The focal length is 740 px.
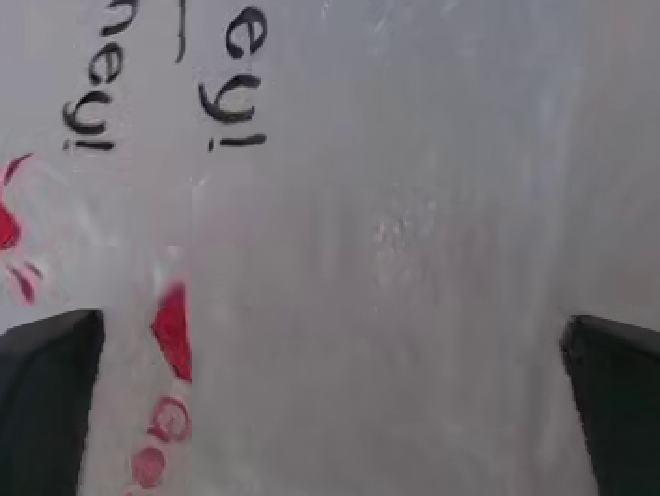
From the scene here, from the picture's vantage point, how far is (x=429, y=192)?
0.381ft

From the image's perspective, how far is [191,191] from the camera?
0.128 meters

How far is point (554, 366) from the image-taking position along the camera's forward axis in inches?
4.29

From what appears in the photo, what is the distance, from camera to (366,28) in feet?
0.402

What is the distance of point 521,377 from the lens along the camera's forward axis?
110 millimetres

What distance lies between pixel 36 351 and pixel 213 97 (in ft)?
0.215

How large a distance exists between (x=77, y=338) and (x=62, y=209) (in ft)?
0.161

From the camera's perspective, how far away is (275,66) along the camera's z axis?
127mm

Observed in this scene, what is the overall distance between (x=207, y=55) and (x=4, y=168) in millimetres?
47

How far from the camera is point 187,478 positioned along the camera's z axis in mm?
122

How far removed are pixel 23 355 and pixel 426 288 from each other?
0.061m

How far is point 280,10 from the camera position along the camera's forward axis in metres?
0.127

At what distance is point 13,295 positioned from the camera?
0.134m

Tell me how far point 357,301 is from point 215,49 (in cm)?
5.3

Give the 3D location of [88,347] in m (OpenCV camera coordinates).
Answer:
(-0.032, 0.013, 0.095)

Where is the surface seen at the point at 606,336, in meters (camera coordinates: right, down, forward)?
(0.035, 0.012, 0.098)

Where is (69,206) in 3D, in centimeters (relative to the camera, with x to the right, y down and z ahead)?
(-4.8, -0.8, 13.2)

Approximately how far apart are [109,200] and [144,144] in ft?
0.039
